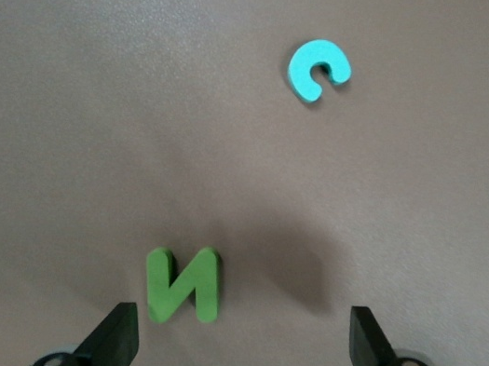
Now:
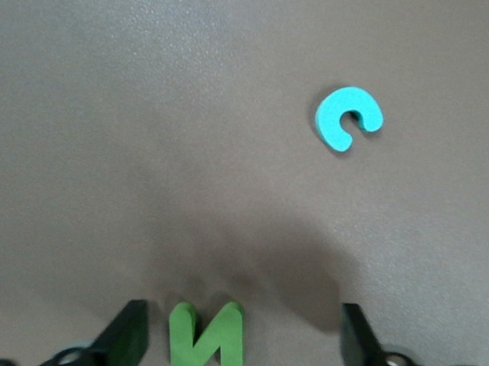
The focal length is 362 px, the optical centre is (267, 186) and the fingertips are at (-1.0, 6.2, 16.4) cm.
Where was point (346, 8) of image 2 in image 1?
out of view
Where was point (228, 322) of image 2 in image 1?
[203, 264]
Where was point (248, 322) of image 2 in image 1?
[223, 267]
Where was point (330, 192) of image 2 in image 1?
[301, 142]
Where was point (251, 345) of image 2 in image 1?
[227, 291]
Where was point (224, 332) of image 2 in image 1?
[199, 273]
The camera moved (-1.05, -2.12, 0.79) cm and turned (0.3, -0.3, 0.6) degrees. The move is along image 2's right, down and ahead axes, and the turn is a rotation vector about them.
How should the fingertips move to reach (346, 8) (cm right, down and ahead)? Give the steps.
In image 1: out of view, so can't triangulate
Estimated depth ≈ 14.5 cm
Right of the camera = (x − centre x) × depth / focal length = (346 − 267) × 14.5 / 362 = 3.2 cm
Down from the camera = (y − centre y) × depth / focal length = (8 − 186) × 14.5 / 362 = -7.1 cm
From the fingertips = (right, down, depth) − fingertips = (3.2, -7.1, 14.5) − (-1.0, 6.2, 16.4) = (4.2, -13.3, -1.9) cm
Is that point where the fingertips would close? no
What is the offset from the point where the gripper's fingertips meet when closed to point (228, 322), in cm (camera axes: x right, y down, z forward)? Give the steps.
In image 1: (203, 264)
Lens distortion: small
With the camera's turn undone = (203, 264) rotated by (-0.3, 0.3, -0.6) degrees = (206, 267)
Shift in y = 267 − 322 = -55 px
Pixels from centre = 267 − 186 = 81 px
Depth = (focal length × move down − pixels from centre × move ahead) / shift = (362 × (-2.12) − 81 × 0.79) / (-55) = (-767.44 − 63.99) / (-55) = -831.43 / (-55) = 15.1 cm
Right of the camera = (x − centre x) × depth / focal length = (228 − 267) × 15.1 / 362 = -1.6 cm
Down from the camera = (y − centre y) × depth / focal length = (322 − 186) × 15.1 / 362 = 5.7 cm
From the fingertips = (right, down, depth) − fingertips = (-1.6, 5.7, 15.1) − (-1.0, 6.2, 16.4) = (-0.6, -0.5, -1.3) cm
Is that point where the fingertips would close? yes
